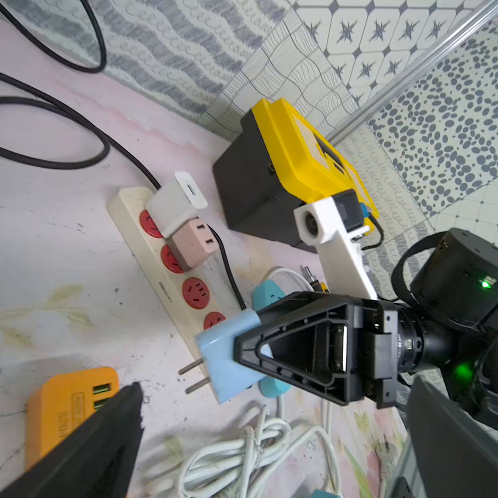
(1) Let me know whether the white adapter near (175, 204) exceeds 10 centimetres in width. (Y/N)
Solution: N
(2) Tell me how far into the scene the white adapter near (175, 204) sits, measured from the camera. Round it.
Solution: 31 centimetres or so.
